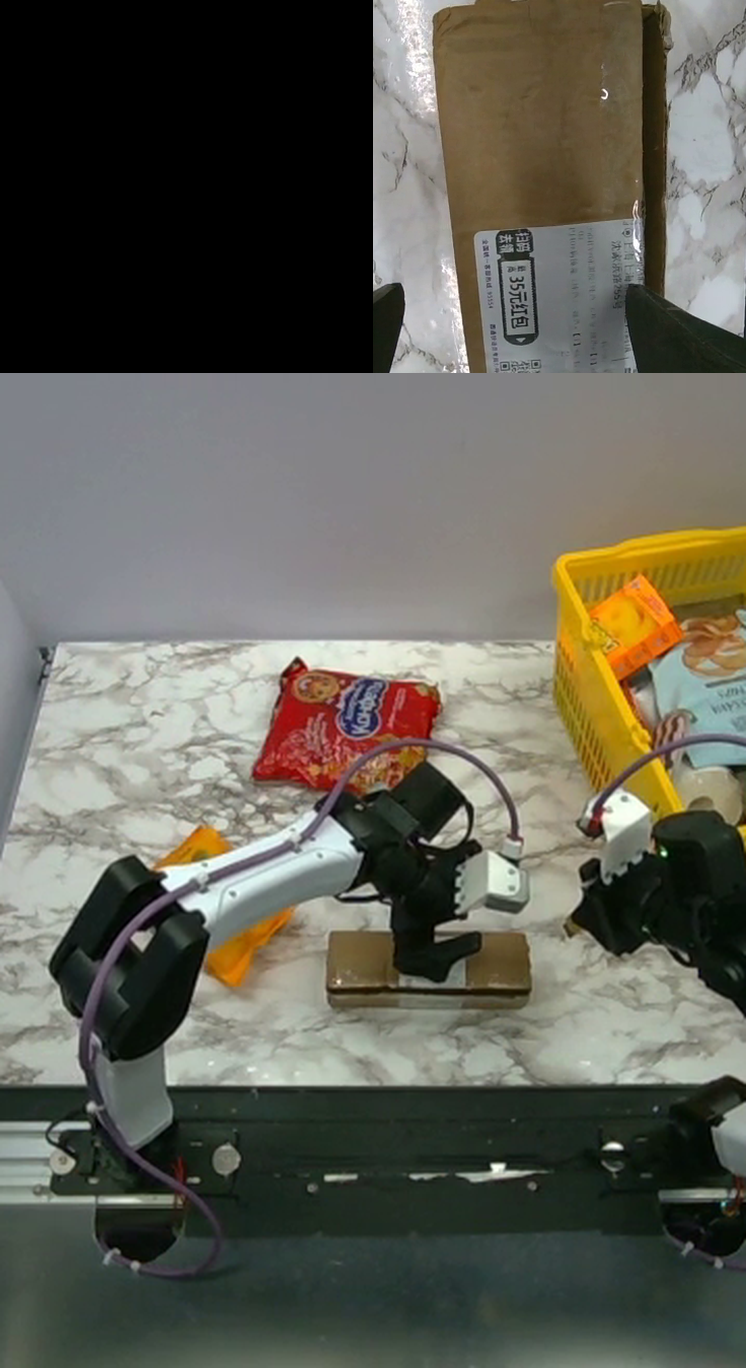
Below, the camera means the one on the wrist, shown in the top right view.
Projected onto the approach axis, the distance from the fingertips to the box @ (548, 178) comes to 2.6 centimeters.
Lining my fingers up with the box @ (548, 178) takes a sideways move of 1.3 centimeters to the right.
